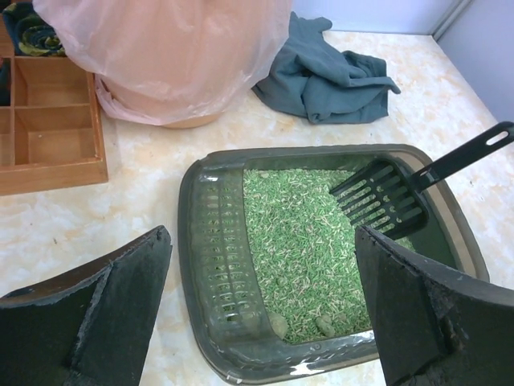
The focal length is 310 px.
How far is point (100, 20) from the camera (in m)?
0.274
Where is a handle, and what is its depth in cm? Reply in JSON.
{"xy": [474, 150], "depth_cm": 32.2}
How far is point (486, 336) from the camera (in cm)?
6.3
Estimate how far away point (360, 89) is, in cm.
54.4
